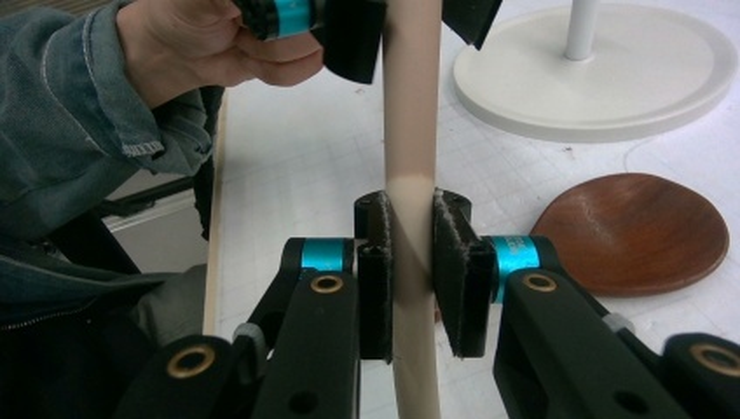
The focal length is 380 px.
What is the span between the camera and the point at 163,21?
7.43 inches

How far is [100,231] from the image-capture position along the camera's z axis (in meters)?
0.43

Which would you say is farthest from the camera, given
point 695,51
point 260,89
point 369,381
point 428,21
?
point 260,89

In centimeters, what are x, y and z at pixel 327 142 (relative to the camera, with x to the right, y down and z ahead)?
(-3.8, -5.9, 33.9)

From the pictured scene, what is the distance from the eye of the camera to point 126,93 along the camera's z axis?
229 millimetres

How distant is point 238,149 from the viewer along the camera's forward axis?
0.37 metres

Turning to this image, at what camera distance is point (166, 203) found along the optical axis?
1.42m

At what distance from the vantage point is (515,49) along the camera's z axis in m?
0.35

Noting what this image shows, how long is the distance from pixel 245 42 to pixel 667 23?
0.35 m

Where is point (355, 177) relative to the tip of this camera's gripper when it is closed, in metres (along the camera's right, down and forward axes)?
(-0.021, -0.031, 0.185)

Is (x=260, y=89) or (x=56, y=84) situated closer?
(x=56, y=84)

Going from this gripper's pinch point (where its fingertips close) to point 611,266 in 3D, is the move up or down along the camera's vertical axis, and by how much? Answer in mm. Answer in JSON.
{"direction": "down", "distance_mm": 22}

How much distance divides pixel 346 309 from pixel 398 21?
64 millimetres

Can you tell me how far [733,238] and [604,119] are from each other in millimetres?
106

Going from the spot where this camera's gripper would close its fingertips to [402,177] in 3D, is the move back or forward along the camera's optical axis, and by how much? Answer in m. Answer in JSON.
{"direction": "back", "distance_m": 0.025}

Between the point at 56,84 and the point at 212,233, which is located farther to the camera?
the point at 212,233

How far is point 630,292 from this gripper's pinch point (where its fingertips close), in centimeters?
13.5

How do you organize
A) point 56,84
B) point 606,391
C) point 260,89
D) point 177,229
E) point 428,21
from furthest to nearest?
point 177,229, point 260,89, point 56,84, point 428,21, point 606,391

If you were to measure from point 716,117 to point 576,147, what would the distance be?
0.09 m

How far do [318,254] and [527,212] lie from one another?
189 millimetres

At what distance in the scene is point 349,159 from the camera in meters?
0.31

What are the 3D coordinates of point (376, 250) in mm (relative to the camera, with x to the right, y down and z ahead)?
(1, 8, 77)

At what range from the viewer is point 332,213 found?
0.28 meters

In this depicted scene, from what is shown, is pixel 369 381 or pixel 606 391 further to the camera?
pixel 369 381

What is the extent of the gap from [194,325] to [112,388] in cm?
7.5

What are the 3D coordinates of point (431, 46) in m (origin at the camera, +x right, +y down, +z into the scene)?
(0.014, -0.036, 0.085)

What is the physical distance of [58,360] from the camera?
10.55 inches
